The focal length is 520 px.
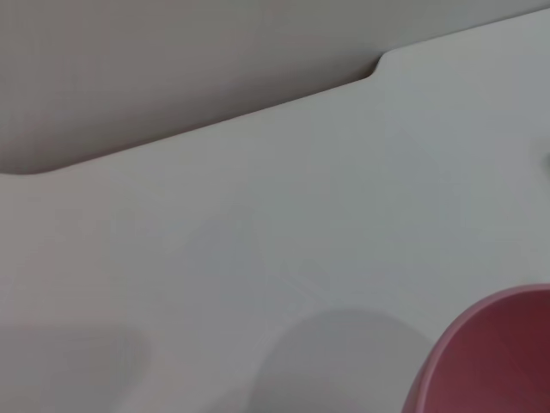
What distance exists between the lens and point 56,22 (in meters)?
0.291

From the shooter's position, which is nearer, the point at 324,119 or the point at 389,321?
the point at 389,321

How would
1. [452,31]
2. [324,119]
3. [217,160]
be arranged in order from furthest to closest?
[452,31] → [324,119] → [217,160]

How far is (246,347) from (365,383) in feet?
0.243

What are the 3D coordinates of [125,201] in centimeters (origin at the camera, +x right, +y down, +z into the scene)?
(-9.3, -0.5, 34.3)

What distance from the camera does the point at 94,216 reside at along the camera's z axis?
0.330m

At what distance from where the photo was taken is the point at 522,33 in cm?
64.2

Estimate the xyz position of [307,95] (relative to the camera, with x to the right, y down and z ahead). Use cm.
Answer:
(3.7, -10.9, 50.6)

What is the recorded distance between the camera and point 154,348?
0.289 m

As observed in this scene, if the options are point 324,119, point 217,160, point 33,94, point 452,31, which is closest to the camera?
point 33,94

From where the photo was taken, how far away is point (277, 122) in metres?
0.429

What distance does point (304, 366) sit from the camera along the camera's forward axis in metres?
0.307

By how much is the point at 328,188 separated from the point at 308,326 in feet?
0.387

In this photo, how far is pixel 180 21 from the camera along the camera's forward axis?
1.121 ft

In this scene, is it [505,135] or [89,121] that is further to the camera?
[505,135]

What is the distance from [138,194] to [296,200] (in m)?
0.112

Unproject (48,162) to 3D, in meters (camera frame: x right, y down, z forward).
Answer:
(-0.154, -0.032, 0.368)

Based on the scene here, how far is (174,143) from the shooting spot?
385 mm

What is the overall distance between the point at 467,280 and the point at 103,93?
286mm

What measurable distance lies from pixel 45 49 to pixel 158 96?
0.096m

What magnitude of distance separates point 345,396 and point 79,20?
262mm

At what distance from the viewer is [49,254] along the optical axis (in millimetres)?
306

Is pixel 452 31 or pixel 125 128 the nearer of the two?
pixel 125 128
